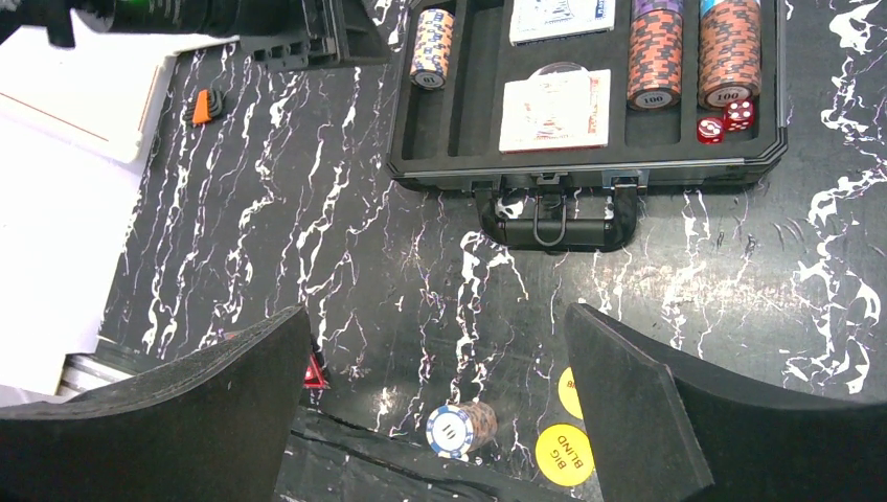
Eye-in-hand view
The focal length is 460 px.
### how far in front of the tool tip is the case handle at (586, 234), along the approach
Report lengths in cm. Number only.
18.3

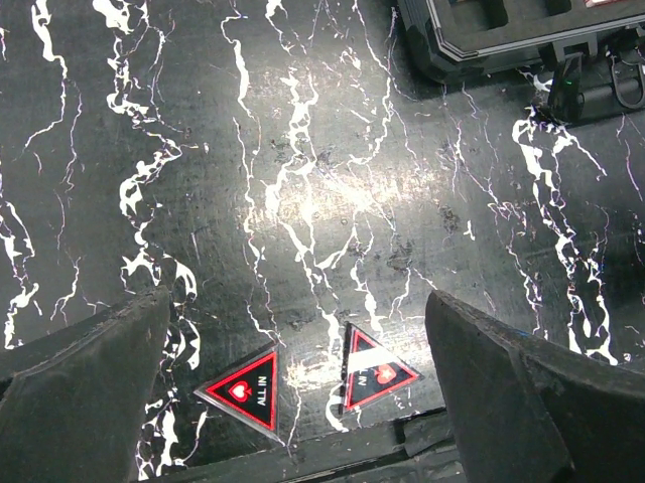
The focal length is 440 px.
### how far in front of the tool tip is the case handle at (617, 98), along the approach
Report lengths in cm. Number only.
23.3

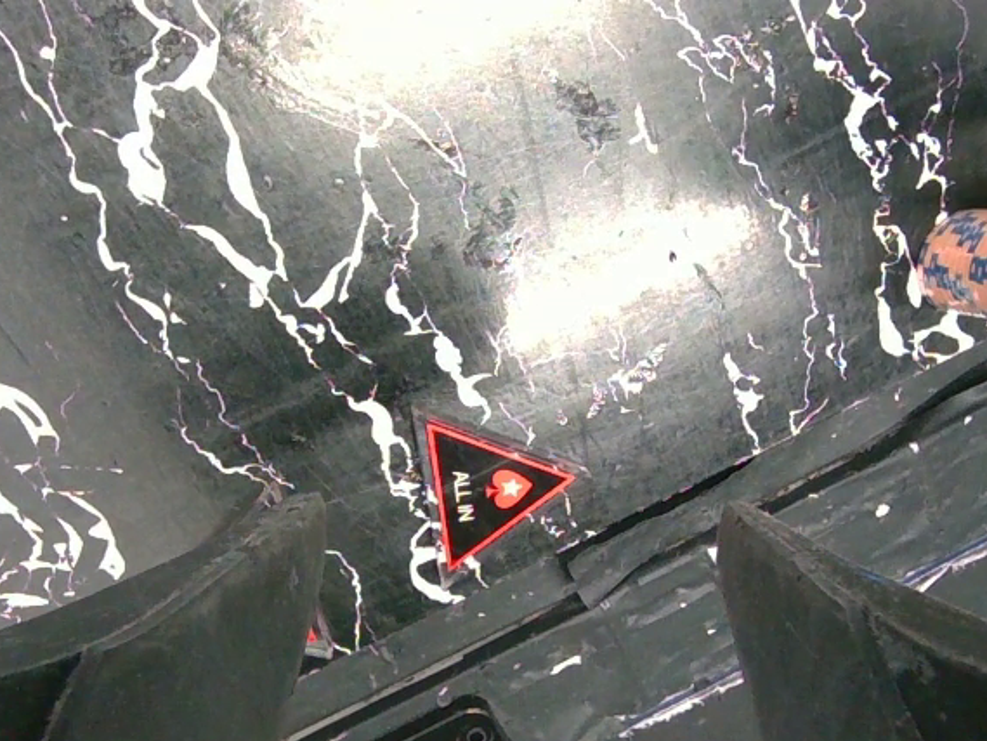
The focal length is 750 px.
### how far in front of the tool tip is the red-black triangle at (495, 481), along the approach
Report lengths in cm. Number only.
7.8

